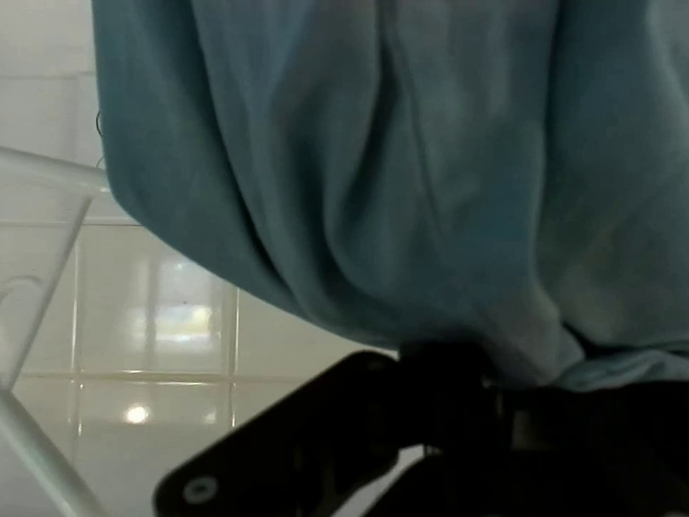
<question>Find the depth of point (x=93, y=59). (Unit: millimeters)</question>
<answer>The camera is 406 mm from point (x=93, y=59).</answer>
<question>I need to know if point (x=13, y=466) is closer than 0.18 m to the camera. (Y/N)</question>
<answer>N</answer>
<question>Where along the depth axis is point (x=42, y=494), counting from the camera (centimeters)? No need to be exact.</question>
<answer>The depth is 40 cm.</answer>
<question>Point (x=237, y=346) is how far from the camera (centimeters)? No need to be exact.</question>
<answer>I'd say 40 cm.</answer>
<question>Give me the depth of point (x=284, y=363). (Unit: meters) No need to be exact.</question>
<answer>It's roughly 0.40 m from the lens.</answer>
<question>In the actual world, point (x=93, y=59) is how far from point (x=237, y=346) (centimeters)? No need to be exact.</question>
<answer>I get 24 cm.</answer>
